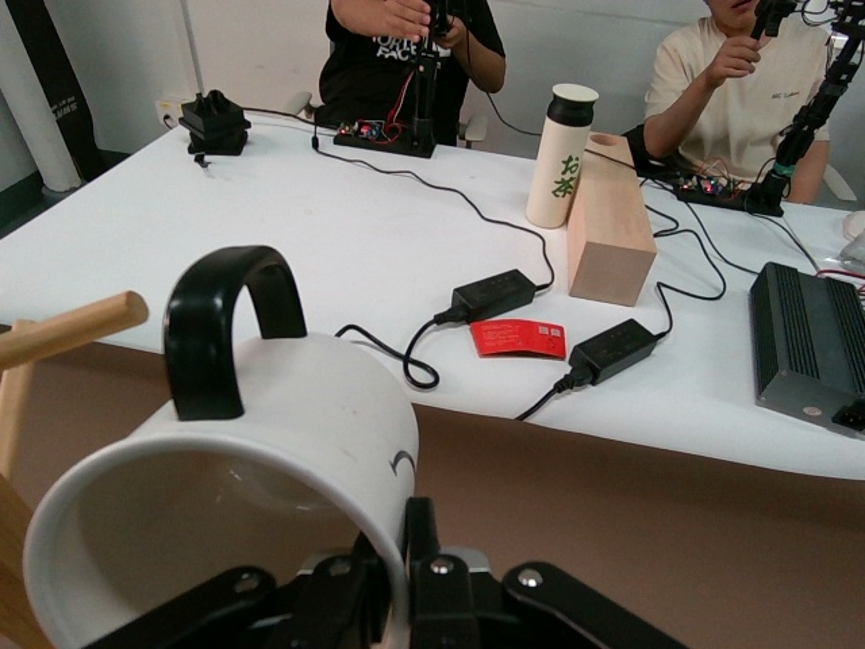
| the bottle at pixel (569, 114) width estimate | 6.6 centimetres. |
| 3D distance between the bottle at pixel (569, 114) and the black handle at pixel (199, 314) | 75.2 centimetres. |
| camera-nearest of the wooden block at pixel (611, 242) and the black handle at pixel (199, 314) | The black handle. |
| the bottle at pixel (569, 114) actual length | 21.6 centimetres. |
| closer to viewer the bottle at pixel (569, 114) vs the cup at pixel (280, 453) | The cup. |
